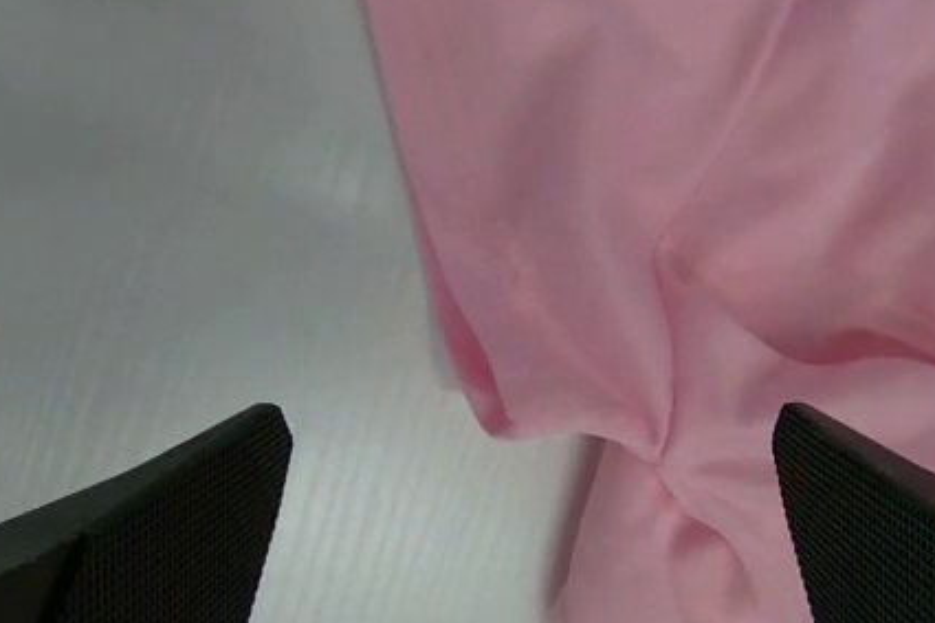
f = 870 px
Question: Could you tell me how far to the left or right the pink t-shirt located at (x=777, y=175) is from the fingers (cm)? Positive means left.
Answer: -7.1

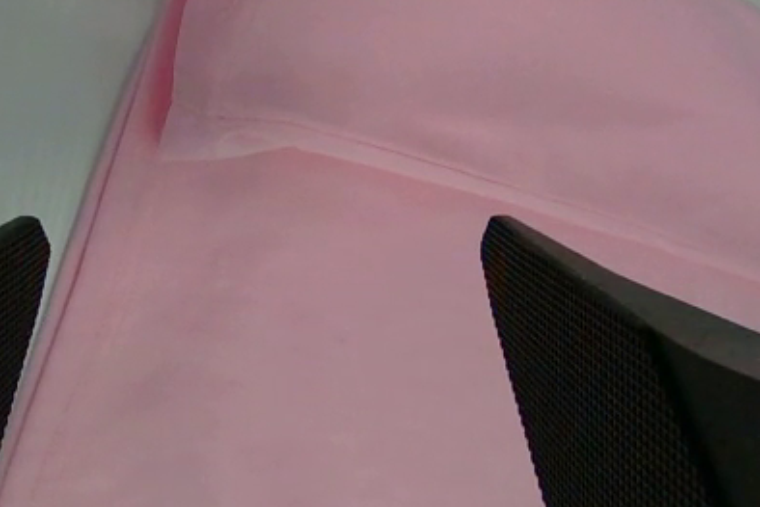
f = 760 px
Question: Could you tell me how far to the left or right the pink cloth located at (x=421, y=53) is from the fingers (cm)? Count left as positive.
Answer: -4.9

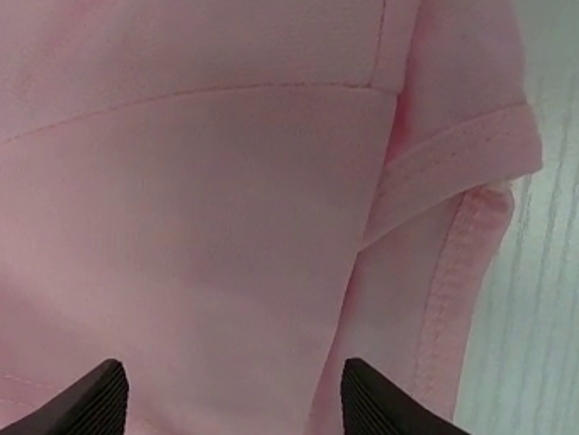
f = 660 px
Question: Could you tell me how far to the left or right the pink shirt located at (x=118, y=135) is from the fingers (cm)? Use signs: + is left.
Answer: 2.9

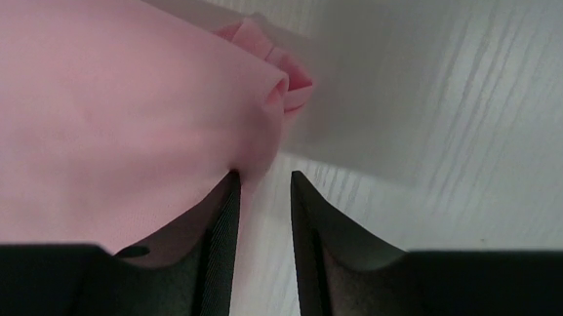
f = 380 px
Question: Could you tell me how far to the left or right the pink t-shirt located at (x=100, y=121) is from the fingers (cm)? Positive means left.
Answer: 7.5

